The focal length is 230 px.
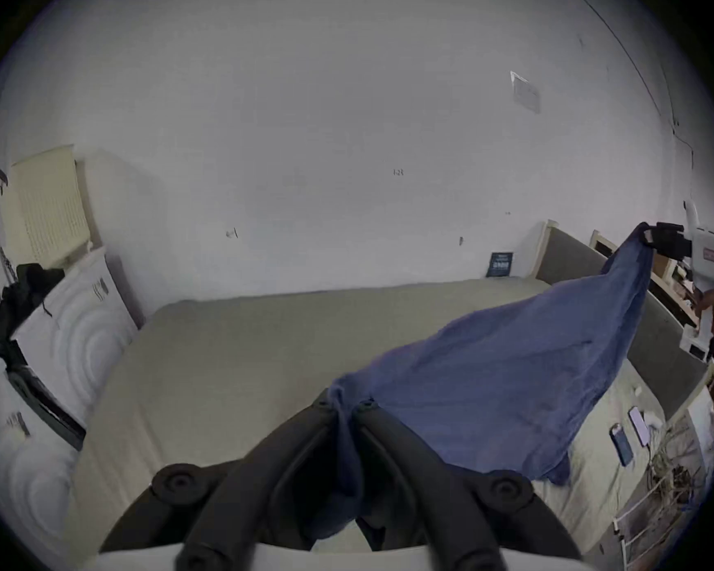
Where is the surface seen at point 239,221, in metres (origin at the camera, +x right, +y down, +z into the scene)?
(-0.437, -0.245, 0.776)

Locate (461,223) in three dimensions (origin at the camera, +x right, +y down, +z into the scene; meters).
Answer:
(0.473, -0.283, 0.963)

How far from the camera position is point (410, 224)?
3.034 feet

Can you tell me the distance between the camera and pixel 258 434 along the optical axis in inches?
16.43

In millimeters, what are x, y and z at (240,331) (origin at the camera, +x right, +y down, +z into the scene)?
(-393, 156, 713)

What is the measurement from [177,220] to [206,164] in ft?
0.837

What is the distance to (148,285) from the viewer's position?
796mm

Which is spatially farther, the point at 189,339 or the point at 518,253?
the point at 518,253

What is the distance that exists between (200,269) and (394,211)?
83.6 cm

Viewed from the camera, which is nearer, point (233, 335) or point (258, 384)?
point (258, 384)

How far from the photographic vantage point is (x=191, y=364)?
56.1 centimetres

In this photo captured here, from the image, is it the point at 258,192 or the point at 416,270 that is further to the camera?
the point at 416,270

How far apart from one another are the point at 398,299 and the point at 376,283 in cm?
15.5

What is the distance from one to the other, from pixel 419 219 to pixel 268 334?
73.0 cm

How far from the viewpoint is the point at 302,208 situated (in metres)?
0.807

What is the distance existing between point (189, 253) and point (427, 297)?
100.6cm

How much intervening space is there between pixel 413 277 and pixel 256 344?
0.730m

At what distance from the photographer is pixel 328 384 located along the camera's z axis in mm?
560

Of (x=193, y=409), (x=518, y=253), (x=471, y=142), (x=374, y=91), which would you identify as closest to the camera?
(x=193, y=409)

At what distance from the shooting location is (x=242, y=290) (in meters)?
0.917

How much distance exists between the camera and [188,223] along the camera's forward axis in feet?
2.383

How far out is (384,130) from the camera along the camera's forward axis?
712mm

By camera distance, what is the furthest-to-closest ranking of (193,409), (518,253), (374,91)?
(518,253) → (374,91) → (193,409)
